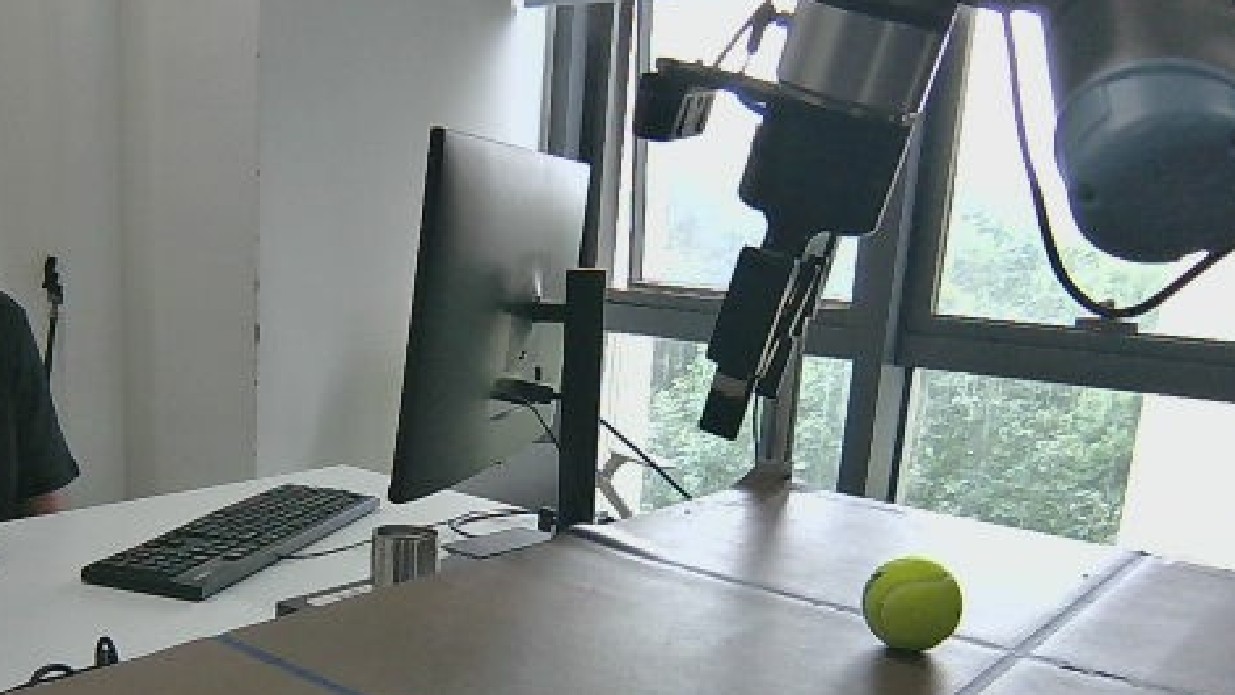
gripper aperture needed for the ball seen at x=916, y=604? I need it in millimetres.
It's about 63 mm across.
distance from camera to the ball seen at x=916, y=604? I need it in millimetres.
It's about 833 mm away.
